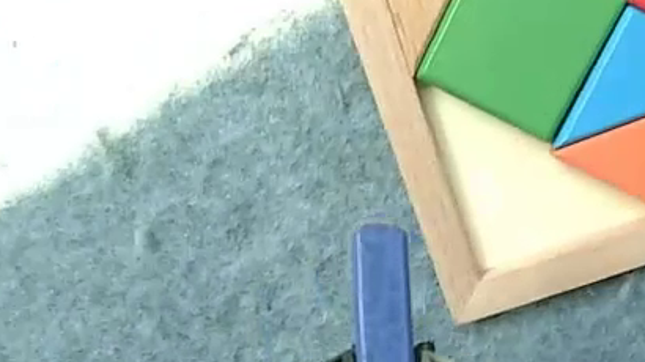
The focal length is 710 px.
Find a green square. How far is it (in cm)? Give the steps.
Location: (527, 22)
Edge pixels: (451, 2), (587, 70)
Size in the image = sqrt((587 - 451)**2 + (70 - 2)**2) = 152 px
Actual size ~ 3.5 cm
Depth = focal length * actual size / size in the image = 710 * 3.5 / 152 = 16.3 cm
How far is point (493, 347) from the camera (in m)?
0.194
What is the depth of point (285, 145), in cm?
18.2
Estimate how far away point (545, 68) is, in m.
0.164
